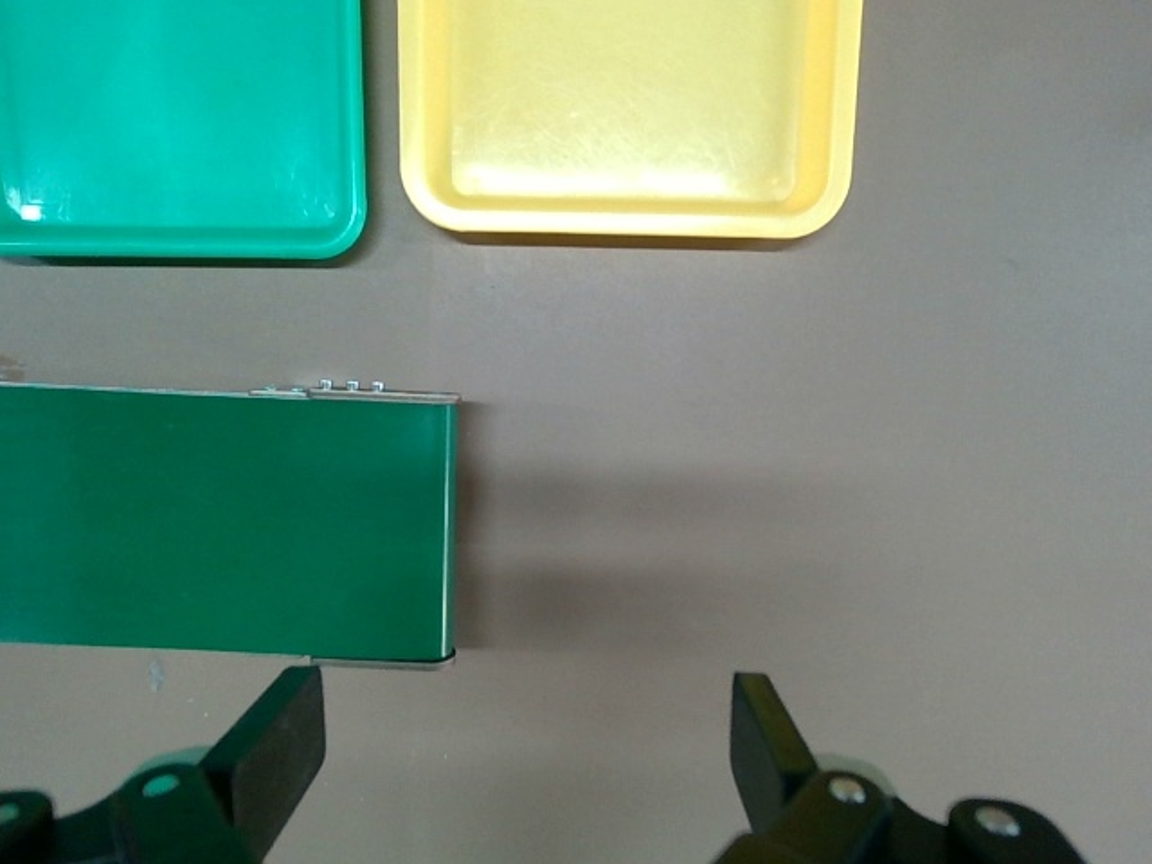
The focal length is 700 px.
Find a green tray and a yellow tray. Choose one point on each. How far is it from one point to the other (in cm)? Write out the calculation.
Green tray: at (270, 521), depth ≈ 39.1 cm
Yellow tray: at (681, 117), depth ≈ 42.7 cm
Offset in the image plane ≈ 34.0 cm
Depth offset = 42.7 - 39.1 = 3.6 cm
Distance = √(offset in the image plane² + depth offset²) = √(34.0² + 3.6²) = 34.2 cm
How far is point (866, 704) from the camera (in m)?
0.478
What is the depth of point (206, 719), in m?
0.481
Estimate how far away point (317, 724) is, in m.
0.146
